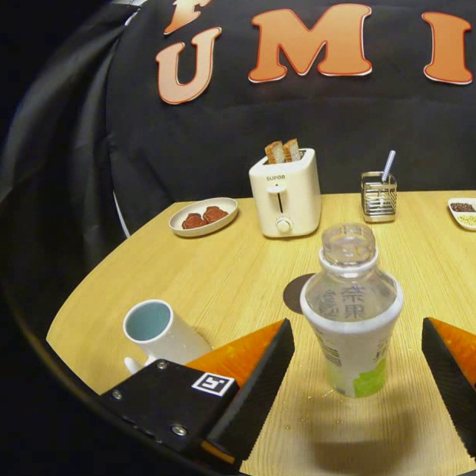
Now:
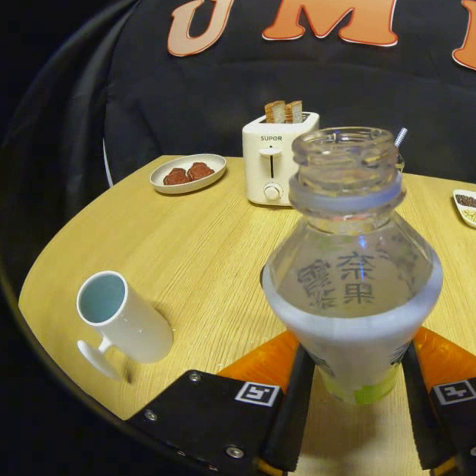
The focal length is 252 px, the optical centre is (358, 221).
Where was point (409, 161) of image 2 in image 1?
[402, 180]
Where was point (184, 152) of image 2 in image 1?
[196, 197]
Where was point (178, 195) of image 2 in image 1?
[198, 237]
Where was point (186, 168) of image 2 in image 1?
[201, 212]
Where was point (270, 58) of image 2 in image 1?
[261, 100]
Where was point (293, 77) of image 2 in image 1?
[285, 116]
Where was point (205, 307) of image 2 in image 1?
[239, 325]
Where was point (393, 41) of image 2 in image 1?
[368, 68]
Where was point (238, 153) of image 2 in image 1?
[248, 194]
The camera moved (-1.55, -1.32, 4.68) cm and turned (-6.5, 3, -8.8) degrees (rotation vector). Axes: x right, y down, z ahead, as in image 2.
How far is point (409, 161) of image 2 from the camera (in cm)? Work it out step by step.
Match in image 1: (402, 180)
Lens distortion: too large to triangulate
Depth by eye ≈ 63.2 cm
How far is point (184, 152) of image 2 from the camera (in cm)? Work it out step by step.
Match in image 1: (196, 197)
Lens distortion: too large to triangulate
Depth by eye ≈ 65.2 cm
